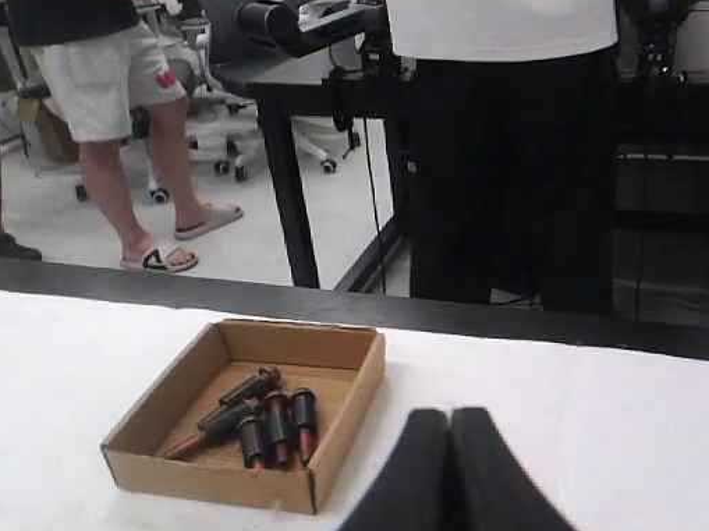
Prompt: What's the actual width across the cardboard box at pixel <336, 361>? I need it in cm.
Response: 16.2 centimetres

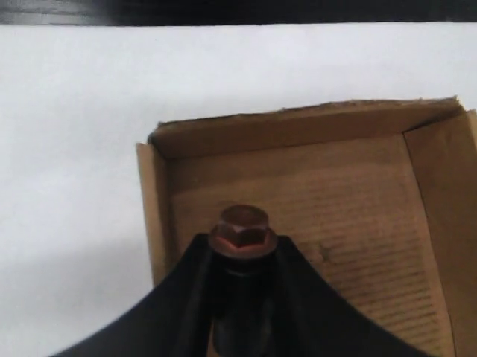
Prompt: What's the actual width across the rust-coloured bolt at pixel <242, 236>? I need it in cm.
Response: 1.8 centimetres

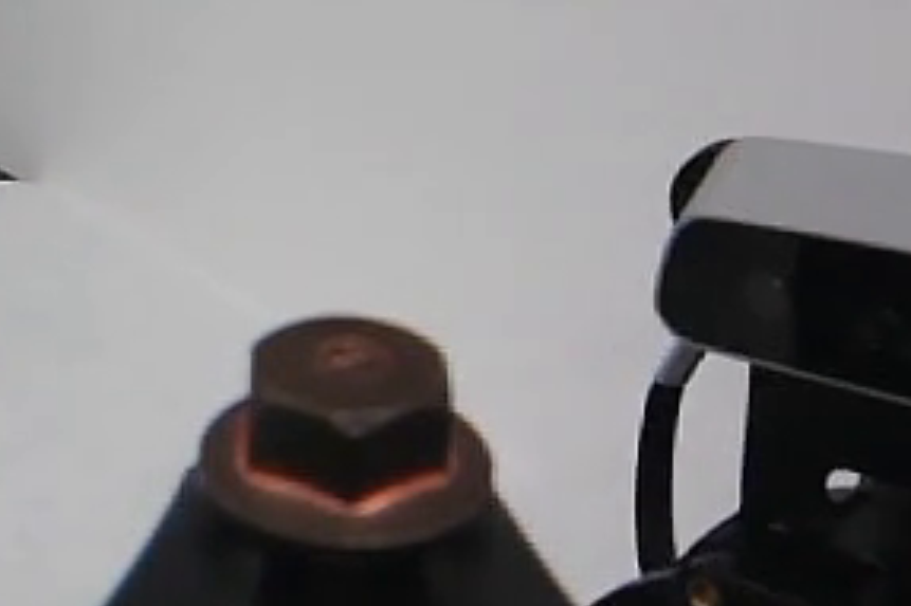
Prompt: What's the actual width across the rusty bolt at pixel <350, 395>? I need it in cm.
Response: 1.4 centimetres

